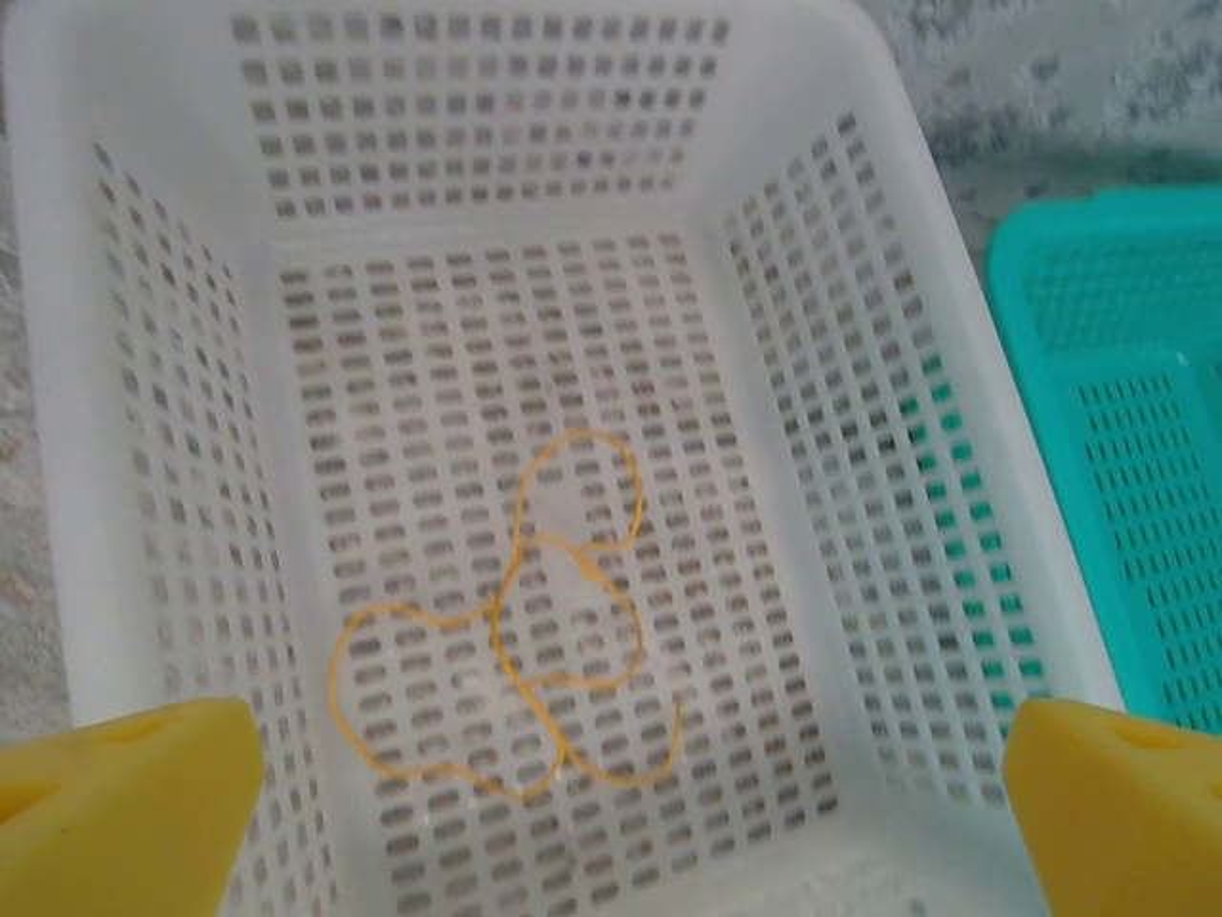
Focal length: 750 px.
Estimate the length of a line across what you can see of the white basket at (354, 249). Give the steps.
Physical size ≈ 26.8 cm
Edge pixels: (44, 457), (1037, 457)
Size in pixels = 1037 − 44 = 993 px
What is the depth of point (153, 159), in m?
0.21
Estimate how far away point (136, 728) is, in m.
0.08
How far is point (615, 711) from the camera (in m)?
0.28
